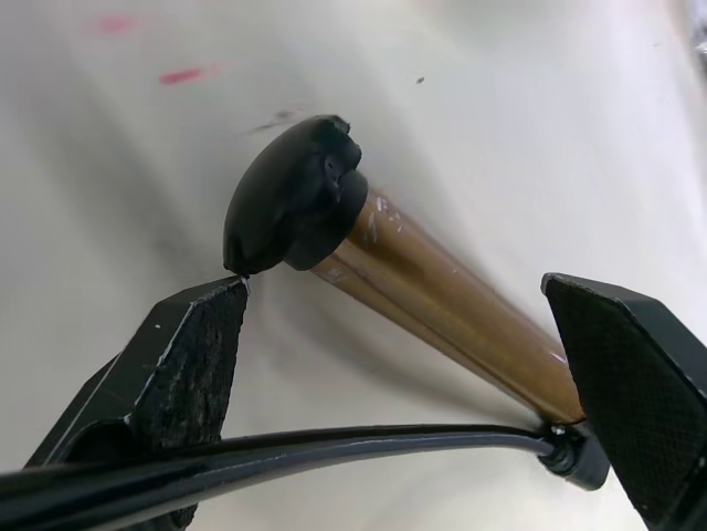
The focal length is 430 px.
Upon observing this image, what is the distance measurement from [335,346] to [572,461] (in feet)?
0.377

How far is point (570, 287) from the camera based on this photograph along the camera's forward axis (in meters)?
0.090

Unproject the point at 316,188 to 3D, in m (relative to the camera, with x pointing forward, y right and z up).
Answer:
(0.106, -0.009, 0.018)

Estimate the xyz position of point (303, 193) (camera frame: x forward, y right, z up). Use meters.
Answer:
(0.105, -0.012, 0.017)

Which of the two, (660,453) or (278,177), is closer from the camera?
(660,453)

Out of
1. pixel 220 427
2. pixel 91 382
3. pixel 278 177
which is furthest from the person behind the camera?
pixel 278 177

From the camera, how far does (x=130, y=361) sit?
0.063 meters

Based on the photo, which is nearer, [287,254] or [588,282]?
[588,282]

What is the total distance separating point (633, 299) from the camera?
75 mm

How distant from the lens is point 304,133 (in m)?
0.109

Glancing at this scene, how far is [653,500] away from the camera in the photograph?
66mm

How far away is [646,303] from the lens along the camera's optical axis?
0.074m

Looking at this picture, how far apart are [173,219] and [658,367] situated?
117mm

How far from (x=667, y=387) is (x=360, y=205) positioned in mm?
79

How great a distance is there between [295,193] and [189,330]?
0.046 meters

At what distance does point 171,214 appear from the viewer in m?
0.122

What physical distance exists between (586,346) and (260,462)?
66mm

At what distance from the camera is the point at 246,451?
0.069 metres

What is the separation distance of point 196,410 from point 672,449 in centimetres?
7.5

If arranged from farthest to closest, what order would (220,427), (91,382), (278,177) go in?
1. (278,177)
2. (220,427)
3. (91,382)

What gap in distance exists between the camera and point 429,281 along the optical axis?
139mm

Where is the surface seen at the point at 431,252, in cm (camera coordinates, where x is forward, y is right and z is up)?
(14.1, 2.6, 0.3)

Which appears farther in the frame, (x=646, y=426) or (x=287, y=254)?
(x=287, y=254)
